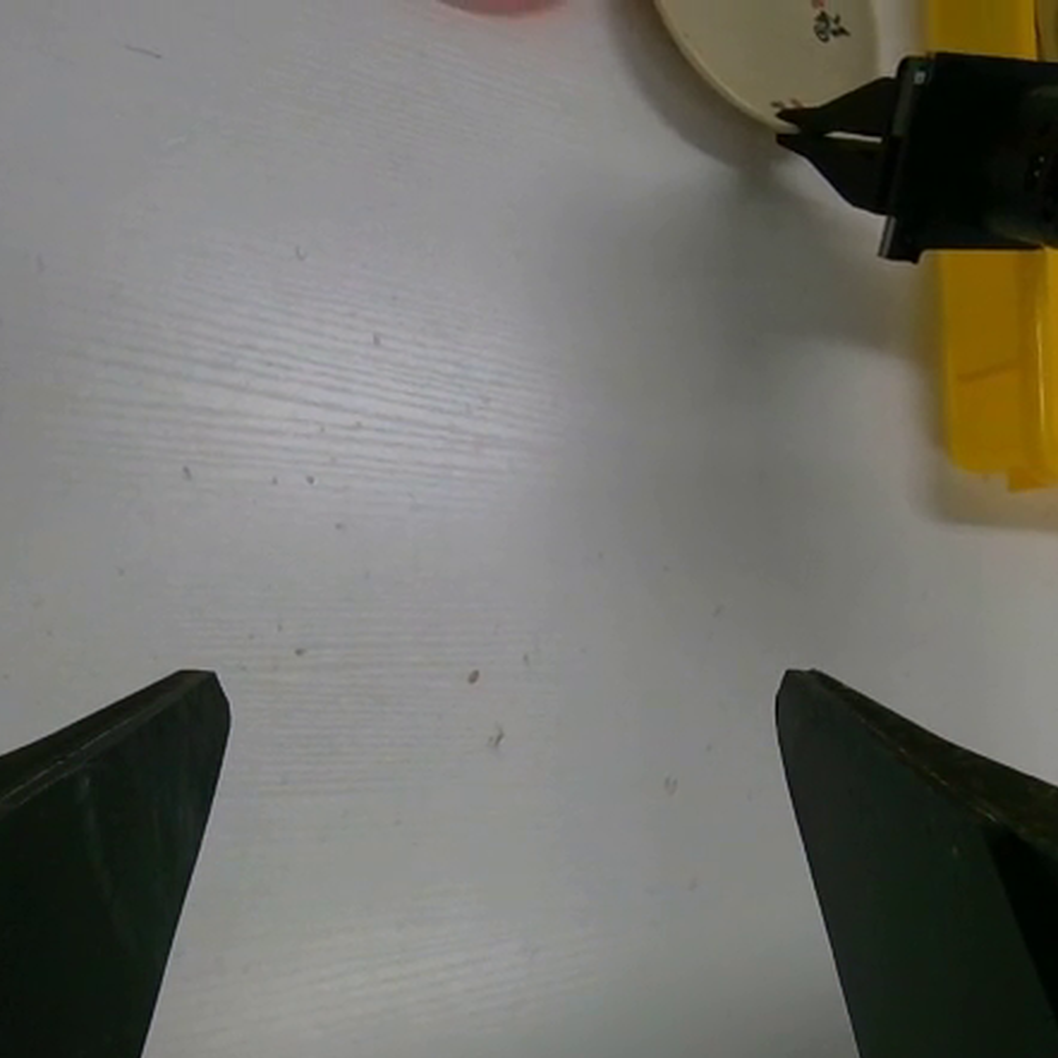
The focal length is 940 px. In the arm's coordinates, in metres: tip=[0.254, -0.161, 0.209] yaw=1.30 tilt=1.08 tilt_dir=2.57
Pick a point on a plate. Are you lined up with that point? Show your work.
Plate: pixel (774, 53)
Where the gripper would land, going straight down: (231, 694)
Error right in the picture ≈ 0.245 m
Error up in the picture ≈ 0.312 m
Picture right, in the arm's axes = (cos(yaw), sin(yaw)) = (cos(1.30), sin(1.30)) = (0.267, 0.964)
Picture up, in the arm's axes = (-sin(yaw), cos(yaw)) = (-0.964, 0.267)
Move = error right * picture right + error up * picture up = 0.245 * (0.267, 0.964) + 0.312 * (-0.964, 0.267) = (-0.235, 0.319) m
New position = tip + move = (0.254, -0.161) + (-0.235, 0.319) = (0.019, 0.158) m
Distance to move = sqrt((-0.235)^2 + 0.319^2) = 0.396 m
Lined up (within 0.02 m)? 0.396 >= 0.02, so no
